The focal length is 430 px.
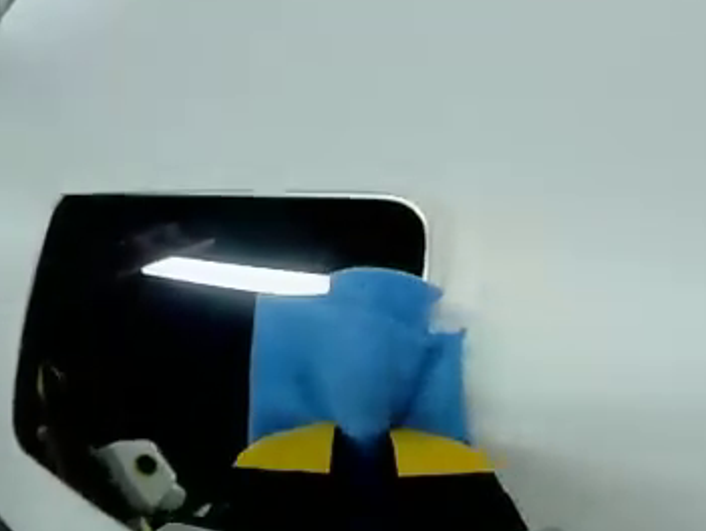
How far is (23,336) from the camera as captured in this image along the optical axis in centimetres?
20.0

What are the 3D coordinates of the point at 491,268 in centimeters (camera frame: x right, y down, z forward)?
(4.7, 0.1, 14.0)

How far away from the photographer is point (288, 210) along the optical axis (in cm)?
16.2

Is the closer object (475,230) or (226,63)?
(475,230)

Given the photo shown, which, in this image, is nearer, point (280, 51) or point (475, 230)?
point (475, 230)

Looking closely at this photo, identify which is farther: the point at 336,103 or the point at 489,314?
the point at 336,103

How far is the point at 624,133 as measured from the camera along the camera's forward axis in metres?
0.135

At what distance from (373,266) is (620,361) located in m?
0.092

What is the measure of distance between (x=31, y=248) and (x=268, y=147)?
0.188 m

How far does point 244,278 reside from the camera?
161 mm

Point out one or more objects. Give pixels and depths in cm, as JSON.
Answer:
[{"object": "cloth", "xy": [350, 352], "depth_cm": 11.1}]

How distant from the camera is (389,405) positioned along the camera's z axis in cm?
10.8

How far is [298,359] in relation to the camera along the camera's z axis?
0.119 metres

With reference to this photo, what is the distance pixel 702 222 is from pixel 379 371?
0.131 metres

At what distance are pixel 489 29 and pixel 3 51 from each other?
63.5 cm

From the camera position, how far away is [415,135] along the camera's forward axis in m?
0.161

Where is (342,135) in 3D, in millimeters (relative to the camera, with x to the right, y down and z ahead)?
(-4, -54, 170)

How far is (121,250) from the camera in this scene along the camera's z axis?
0.186 meters
